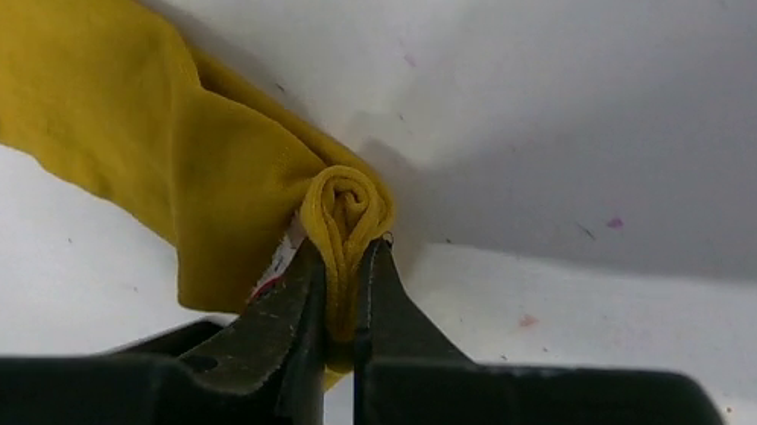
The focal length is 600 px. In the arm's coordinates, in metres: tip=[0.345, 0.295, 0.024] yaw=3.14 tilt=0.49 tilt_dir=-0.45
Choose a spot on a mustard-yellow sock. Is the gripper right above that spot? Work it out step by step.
Mustard-yellow sock: pixel (84, 91)
Spot straight below the gripper: (368, 225)
Error right in the picture ≈ -0.082 m
Error up in the picture ≈ 0.026 m
Picture right, in the arm's axes = (cos(yaw), sin(yaw)) = (cos(3.14), sin(3.14)) = (-1.000, 0.002)
Picture up, in the arm's axes = (-sin(yaw), cos(yaw)) = (-0.002, -1.000)
Move = error right · picture right + error up · picture up = -0.082 · (-1.000, 0.002) + 0.026 · (-0.002, -1.000) = (0.082, -0.026) m
New position = tip + move = (0.345, 0.295) + (0.082, -0.026) = (0.427, 0.269) m
Length of the move = √(0.082² + (-0.026)²) = 0.086 m
Lined up (within 0.02 m)? 0.086 ≥ 0.02, so no
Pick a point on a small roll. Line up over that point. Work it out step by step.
Small roll: pixel (347, 201)
Spot straight below the gripper: (368, 225)
Error right in the picture ≈ 0.000 m
Error up in the picture ≈ 0.018 m
Picture right, in the arm's axes = (cos(yaw), sin(yaw)) = (cos(3.14), sin(3.14)) = (-1.000, 0.002)
Picture up, in the arm's axes = (-sin(yaw), cos(yaw)) = (-0.002, -1.000)
Move = error right · picture right + error up · picture up = 0.000 · (-1.000, 0.002) + 0.018 · (-0.002, -1.000) = (0.000, -0.018) m
New position = tip + move = (0.345, 0.295) + (0.000, -0.018) = (0.345, 0.277) m
Length of the move = √(0.000² + (-0.018)²) = 0.018 m
Already lined up (within 0.02 m)? 0.018 < 0.02, so yes
